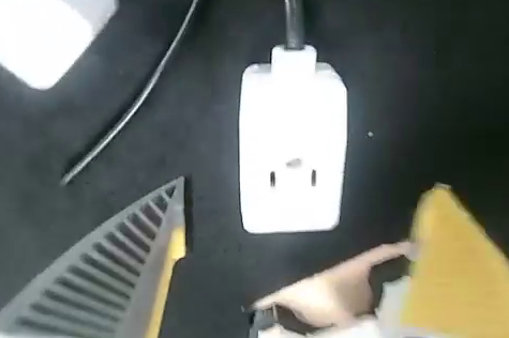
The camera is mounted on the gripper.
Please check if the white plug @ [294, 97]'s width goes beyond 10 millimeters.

Yep.

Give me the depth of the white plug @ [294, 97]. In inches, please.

5.1 inches from the camera.

